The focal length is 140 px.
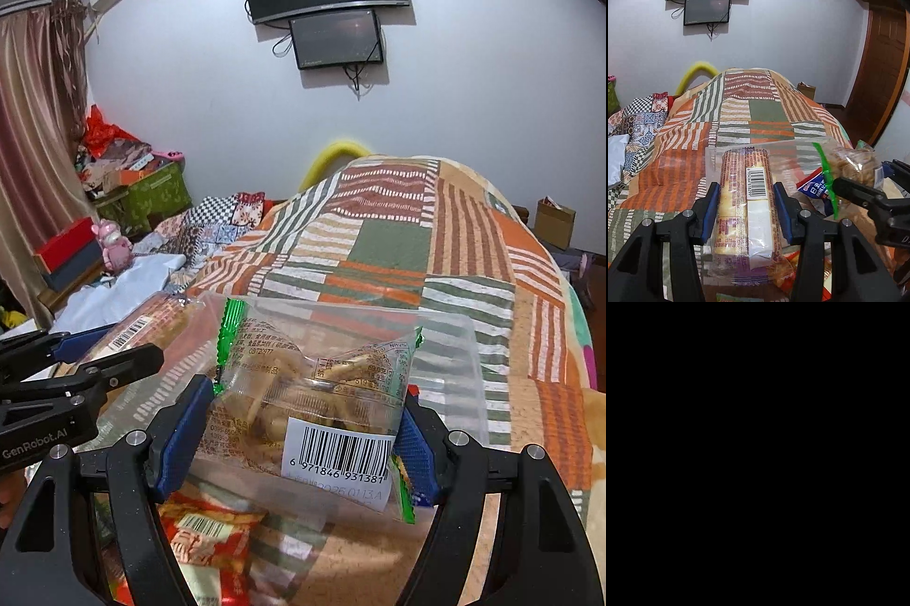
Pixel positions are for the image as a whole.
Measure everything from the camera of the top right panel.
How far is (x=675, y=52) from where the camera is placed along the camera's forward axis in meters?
0.928

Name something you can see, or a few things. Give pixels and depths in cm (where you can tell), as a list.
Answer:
- checked quilt (645, 120): 61.0 cm
- patchwork blanket (759, 110): 41.6 cm
- small dark monitor (707, 10)
- blue packet (815, 188): 20.9 cm

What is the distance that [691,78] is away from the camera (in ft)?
3.798

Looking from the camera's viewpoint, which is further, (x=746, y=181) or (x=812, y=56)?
(x=812, y=56)

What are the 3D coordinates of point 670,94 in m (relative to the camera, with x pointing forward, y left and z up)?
(1.182, 0.895, 0.583)

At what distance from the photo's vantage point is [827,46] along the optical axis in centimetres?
127.8

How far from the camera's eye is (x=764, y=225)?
8.5 cm

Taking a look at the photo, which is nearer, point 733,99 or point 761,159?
point 761,159

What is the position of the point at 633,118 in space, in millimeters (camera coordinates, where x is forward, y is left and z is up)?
(573, 707, 183)

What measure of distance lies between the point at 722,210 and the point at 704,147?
231mm

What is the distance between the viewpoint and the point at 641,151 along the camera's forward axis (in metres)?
0.455

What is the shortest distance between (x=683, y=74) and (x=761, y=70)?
0.972 m

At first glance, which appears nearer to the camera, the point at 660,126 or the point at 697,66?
the point at 660,126

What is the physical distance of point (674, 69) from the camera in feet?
3.404

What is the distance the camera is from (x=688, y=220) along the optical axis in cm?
6.7

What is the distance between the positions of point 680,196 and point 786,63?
1612 mm

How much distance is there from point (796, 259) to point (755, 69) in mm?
684

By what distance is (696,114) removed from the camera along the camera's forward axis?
0.405 m
